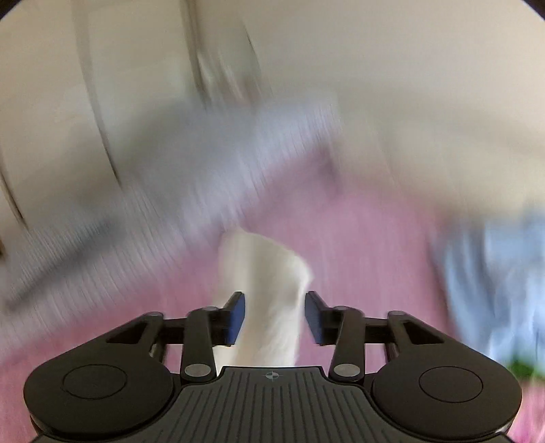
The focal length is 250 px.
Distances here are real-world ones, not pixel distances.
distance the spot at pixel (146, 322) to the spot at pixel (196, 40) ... 219.1 centimeters
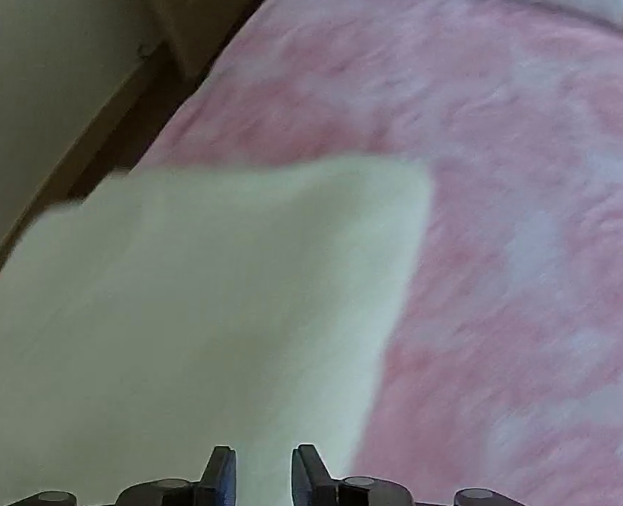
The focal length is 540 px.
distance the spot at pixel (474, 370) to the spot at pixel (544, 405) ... 4.3 centimeters
